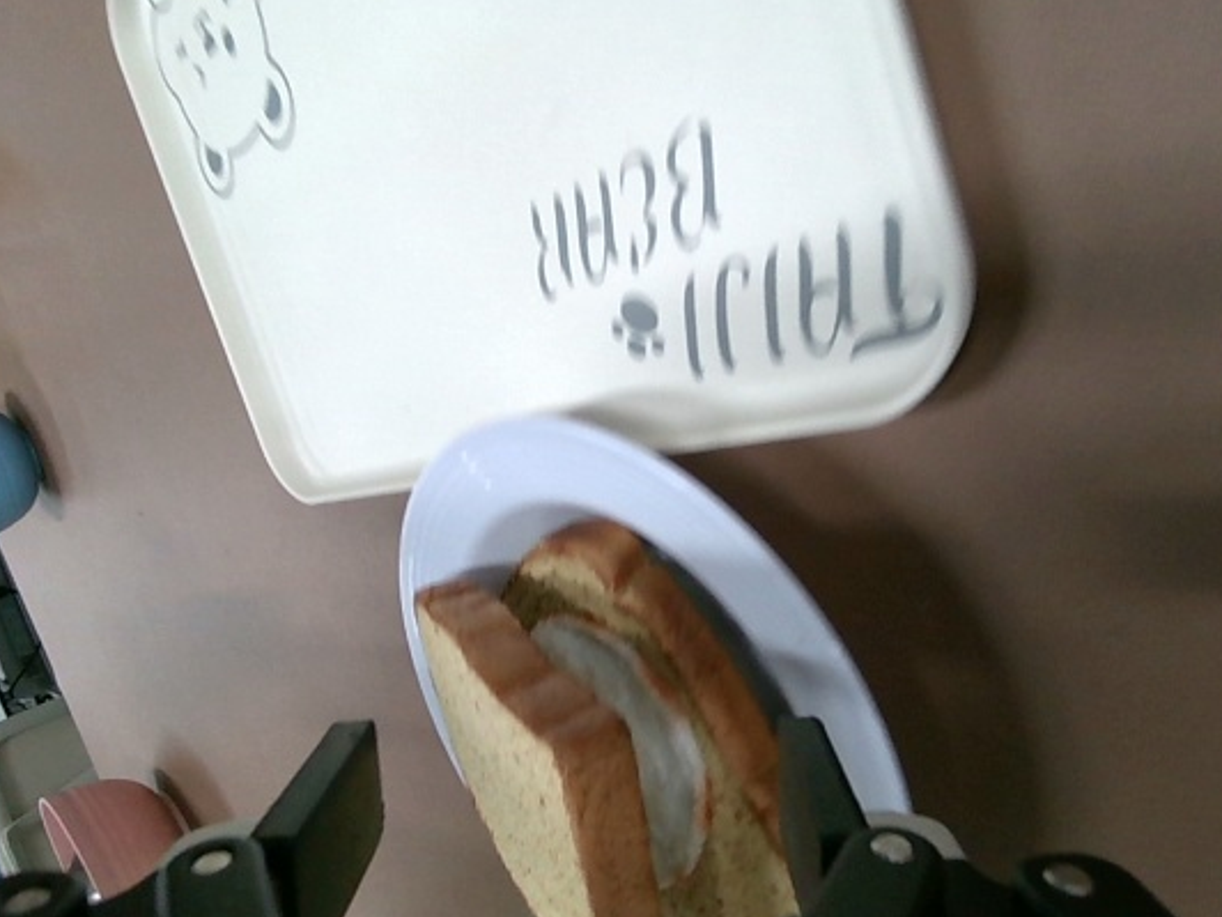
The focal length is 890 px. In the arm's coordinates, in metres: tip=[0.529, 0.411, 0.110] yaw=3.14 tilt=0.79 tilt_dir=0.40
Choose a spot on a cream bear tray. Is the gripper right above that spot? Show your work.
Cream bear tray: at (573, 143)
Going straight down, the gripper lands at: (874, 524)
Gap right in the image ≈ -0.105 m
Gap up in the image ≈ 0.093 m
Image right, in the arm's axes = (cos(yaw), sin(yaw)) = (cos(3.14), sin(3.14)) = (-1.000, 0.002)
Image up, in the arm's axes = (-sin(yaw), cos(yaw)) = (-0.002, -1.000)
Move = gap right × image right + gap up × image up = -0.105 × (-1.000, 0.002) + 0.093 × (-0.002, -1.000) = (0.105, -0.093) m
Target = tip + move = (0.529, 0.411) + (0.105, -0.093) = (0.634, 0.318) m
Distance to move = √(0.105² + (-0.093)²) = 0.140 m
Lined up (within 0.02 m)? 0.140 ≥ 0.02, so no
